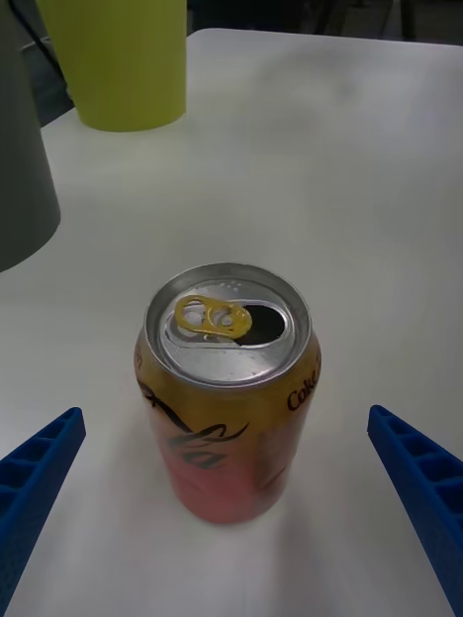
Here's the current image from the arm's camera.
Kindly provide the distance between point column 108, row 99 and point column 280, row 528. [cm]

51.4cm

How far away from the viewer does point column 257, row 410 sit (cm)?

11.9cm

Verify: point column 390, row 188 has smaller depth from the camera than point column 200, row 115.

yes

